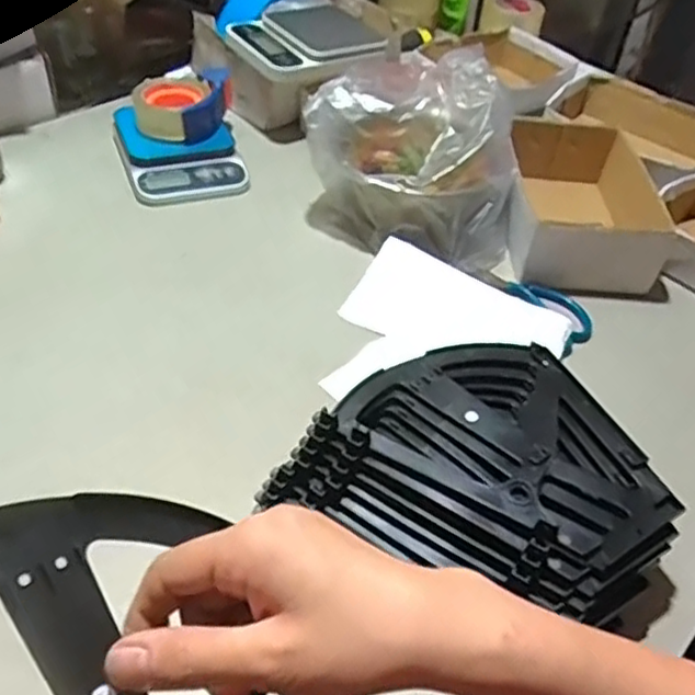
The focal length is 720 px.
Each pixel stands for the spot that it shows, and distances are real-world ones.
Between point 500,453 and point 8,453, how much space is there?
42.9 centimetres

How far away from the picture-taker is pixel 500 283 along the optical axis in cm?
84.7

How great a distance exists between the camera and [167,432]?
656mm

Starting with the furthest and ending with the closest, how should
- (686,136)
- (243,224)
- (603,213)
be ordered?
(686,136)
(603,213)
(243,224)

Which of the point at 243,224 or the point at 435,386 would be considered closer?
the point at 435,386

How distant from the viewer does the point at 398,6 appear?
148.1 cm

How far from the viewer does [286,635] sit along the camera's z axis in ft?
0.88

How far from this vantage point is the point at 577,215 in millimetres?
1092

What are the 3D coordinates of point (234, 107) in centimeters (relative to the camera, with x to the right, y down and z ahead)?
(-17.1, -36.2, 108.8)

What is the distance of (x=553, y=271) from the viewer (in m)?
0.85

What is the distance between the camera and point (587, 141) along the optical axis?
102.2 cm

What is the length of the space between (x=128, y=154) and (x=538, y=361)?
610 millimetres

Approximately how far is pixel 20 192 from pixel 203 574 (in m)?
0.77

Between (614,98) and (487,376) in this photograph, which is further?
(614,98)

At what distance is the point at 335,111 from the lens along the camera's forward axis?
82.8 centimetres

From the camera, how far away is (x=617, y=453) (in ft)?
1.93

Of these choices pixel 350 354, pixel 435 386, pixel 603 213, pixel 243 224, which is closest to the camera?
pixel 435 386

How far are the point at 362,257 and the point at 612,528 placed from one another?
0.45 metres

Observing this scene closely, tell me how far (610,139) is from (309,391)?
61.9 cm

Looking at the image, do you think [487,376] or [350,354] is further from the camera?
[350,354]

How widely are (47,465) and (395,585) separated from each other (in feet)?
1.46

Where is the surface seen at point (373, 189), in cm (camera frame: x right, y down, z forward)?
(3.0, -18.6, 84.7)

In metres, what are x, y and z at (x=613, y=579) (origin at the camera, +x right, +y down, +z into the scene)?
(0.190, 0.166, 0.516)
